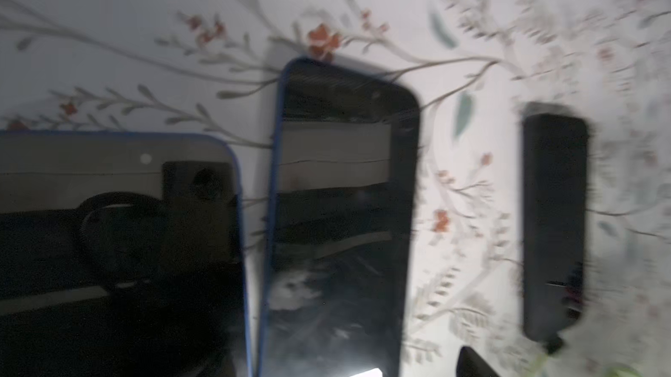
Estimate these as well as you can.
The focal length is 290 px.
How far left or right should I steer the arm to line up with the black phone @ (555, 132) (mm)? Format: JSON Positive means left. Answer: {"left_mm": -145}
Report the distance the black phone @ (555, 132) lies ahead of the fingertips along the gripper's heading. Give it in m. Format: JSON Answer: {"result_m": 0.132}
